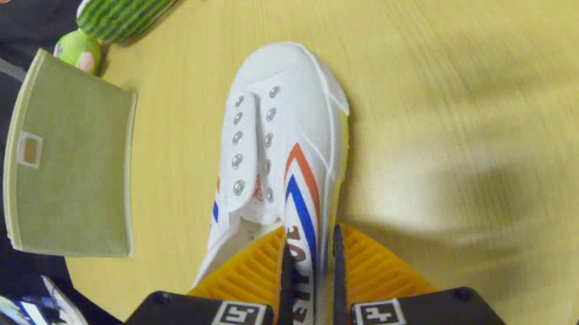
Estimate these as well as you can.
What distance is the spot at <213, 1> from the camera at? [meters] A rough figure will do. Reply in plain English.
Its depth is about 0.33 meters.
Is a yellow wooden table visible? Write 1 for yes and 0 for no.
1
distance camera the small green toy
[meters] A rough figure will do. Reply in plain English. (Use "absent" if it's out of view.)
It's 0.44 meters away.
